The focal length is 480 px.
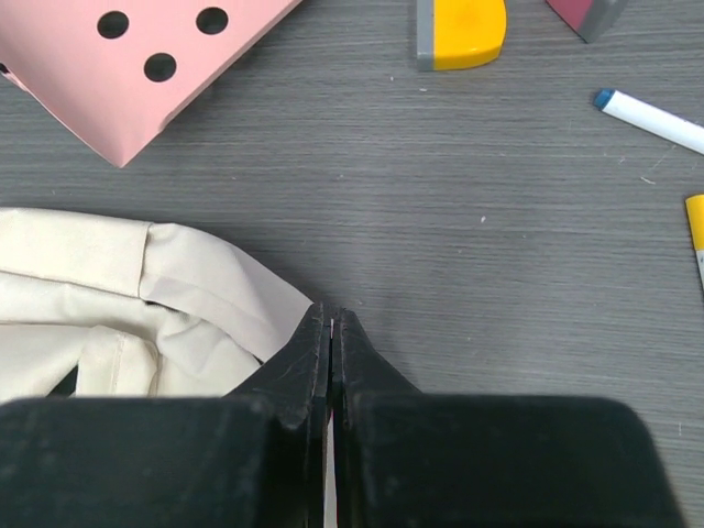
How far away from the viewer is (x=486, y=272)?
0.958ft

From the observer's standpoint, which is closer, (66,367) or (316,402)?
(316,402)

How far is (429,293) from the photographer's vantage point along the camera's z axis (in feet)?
0.973

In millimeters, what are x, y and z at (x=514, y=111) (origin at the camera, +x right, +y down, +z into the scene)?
(100, -94, 295)

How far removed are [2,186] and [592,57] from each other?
16.52 inches

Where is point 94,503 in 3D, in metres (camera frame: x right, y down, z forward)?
(-0.017, 0.015, 0.030)

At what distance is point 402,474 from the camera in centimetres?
3.2

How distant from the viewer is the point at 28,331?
0.299 m

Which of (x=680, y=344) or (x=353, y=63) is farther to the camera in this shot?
(x=353, y=63)

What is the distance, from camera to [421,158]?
0.992 ft

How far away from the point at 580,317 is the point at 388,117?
0.170 m

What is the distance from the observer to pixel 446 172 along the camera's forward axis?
30.0 cm

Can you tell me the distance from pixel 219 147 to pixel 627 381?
11.59 inches

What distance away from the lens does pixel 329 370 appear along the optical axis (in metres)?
0.096

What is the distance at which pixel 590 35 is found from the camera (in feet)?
0.930

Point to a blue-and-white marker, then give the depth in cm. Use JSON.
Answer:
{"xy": [692, 138], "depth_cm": 27.0}

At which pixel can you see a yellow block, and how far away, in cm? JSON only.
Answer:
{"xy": [461, 31], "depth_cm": 28.1}

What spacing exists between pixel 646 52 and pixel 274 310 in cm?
26.9
